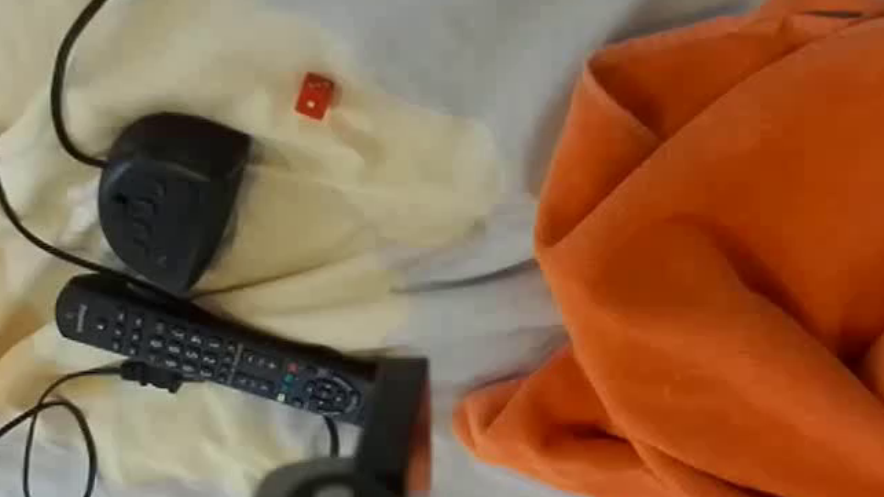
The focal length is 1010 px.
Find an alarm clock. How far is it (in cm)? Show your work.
Pixel: (172, 198)
Edges: (99, 181), (234, 219)
Span in the image = √((234 - 99)² + (219 - 181)²) = 140 px
Real span ≈ 7.1 cm
Distance from the camera = focal length × real span / span in the image = 1010 × 7.1 / 140 = 51.2 cm
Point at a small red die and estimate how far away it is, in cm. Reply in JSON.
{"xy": [314, 95], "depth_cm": 49.8}
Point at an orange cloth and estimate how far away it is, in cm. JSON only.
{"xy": [787, 241], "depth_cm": 47.1}
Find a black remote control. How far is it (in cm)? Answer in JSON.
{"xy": [215, 353], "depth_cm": 59.6}
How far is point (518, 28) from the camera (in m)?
0.476
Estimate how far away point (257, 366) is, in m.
0.601
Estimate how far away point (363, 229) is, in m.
0.557
